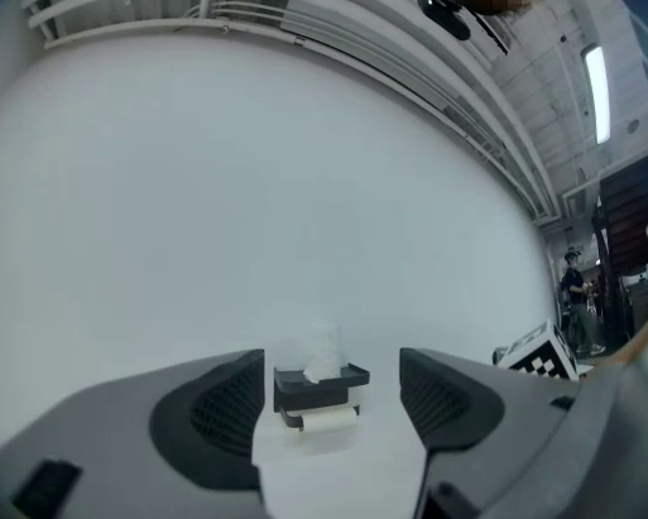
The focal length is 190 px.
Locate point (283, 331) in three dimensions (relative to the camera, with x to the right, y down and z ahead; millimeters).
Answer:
(-82, 145, 366)

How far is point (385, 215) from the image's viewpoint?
570 millimetres

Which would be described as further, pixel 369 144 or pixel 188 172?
pixel 369 144

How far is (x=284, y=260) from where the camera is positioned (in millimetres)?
406

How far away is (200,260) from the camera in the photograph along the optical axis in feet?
1.113

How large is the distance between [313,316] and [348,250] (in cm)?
18.4

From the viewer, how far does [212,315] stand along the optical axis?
323 millimetres

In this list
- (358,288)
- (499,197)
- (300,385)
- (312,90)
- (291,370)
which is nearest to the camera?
(300,385)

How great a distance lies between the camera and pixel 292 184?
466 millimetres

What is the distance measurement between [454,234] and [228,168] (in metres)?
0.859

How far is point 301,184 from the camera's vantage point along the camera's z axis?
477mm

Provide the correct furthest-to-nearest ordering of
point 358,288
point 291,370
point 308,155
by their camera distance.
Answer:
point 308,155 > point 358,288 > point 291,370

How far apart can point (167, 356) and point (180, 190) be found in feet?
1.120

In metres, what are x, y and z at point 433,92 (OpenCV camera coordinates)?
(0.714, -1.108, 0.897)

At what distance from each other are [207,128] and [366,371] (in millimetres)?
703

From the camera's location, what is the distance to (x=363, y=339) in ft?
1.402

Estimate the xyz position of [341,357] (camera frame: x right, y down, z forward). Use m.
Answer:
(0.038, 0.221, 0.395)

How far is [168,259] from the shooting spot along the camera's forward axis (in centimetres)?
31.5

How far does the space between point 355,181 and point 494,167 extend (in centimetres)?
194.0

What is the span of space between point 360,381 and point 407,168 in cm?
77.6

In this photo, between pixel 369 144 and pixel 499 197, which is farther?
pixel 499 197

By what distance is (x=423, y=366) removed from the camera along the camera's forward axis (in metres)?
0.068
